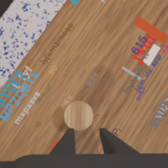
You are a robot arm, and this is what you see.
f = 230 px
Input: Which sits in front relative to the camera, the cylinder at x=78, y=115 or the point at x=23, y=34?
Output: I'd say the cylinder at x=78, y=115.
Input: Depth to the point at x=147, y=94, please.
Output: Maybe 37.0 centimeters.
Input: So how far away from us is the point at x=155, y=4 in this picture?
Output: 39.7 centimeters.
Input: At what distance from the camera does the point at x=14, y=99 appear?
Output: Close to 34.7 centimeters.
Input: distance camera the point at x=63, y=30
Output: Somewhere near 37.3 centimeters.
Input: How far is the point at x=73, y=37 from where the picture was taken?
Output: Approximately 37.3 centimeters.
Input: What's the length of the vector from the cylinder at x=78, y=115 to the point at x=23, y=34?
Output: Approximately 15.9 centimeters.
